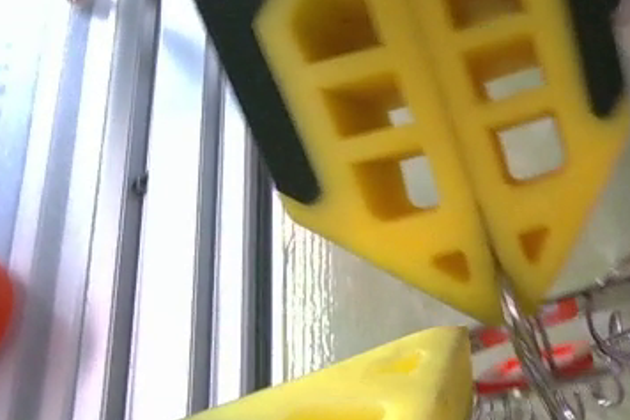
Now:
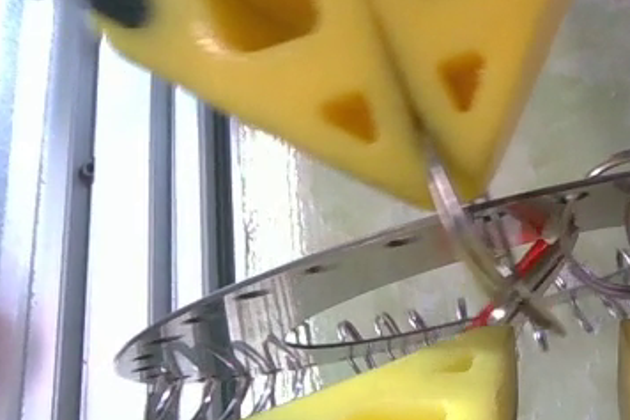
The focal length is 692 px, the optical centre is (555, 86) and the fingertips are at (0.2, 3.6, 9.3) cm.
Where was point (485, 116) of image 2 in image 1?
[546, 266]
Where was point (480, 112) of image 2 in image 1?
[543, 264]
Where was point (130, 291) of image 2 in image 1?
[177, 315]
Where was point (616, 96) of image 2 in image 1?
out of view
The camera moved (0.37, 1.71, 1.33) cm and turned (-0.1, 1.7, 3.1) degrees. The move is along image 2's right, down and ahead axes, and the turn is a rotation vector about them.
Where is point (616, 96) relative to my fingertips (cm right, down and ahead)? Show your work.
Match in image 1: out of view, so can't triangulate
Depth: about 27.4 cm
Right of the camera = (x - centre x) * depth / focal length = (616 - 555) * 27.4 / 692 = 2.4 cm
Down from the camera = (y - centre y) * depth / focal length = (96 - 86) * 27.4 / 692 = 0.4 cm
From the fingertips = (right, down, depth) - fingertips = (2.4, 0.4, 27.4) - (0.2, 3.6, 9.3) = (2.2, -3.2, 18.1) cm
Is that point where the fingertips would close? no
